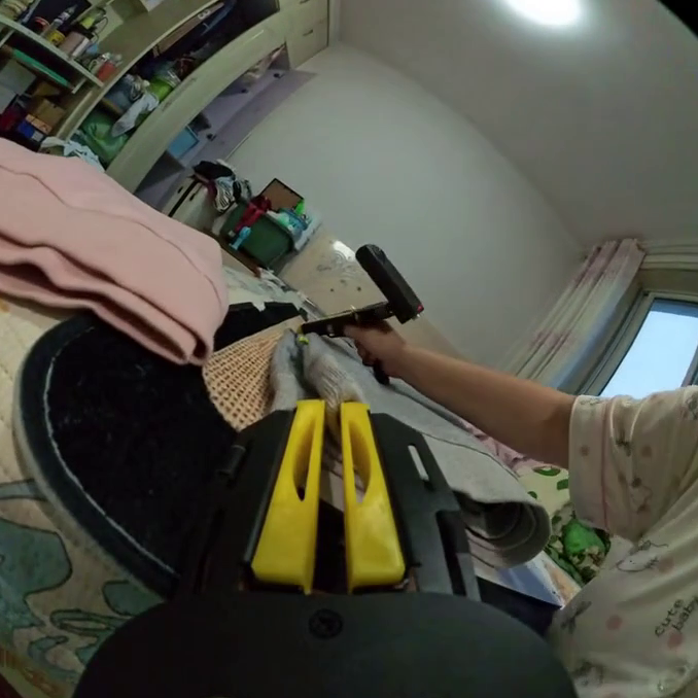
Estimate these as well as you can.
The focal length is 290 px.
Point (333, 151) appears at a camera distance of 2.6 metres.
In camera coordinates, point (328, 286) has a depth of 2.8 metres.
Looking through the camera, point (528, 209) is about 2.7 metres away.
